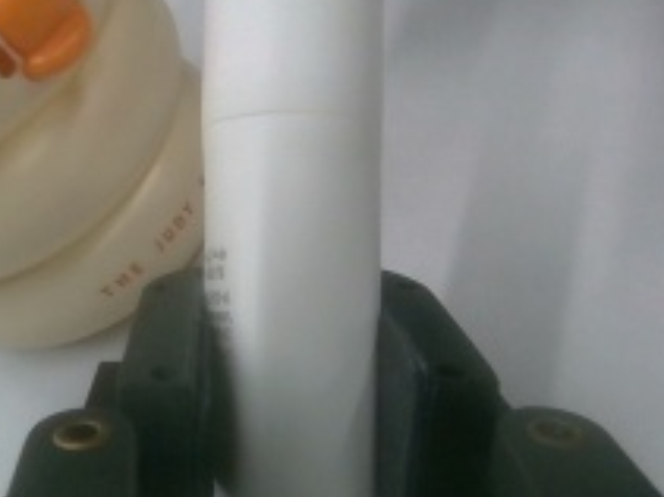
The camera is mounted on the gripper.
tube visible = yes
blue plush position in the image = not found
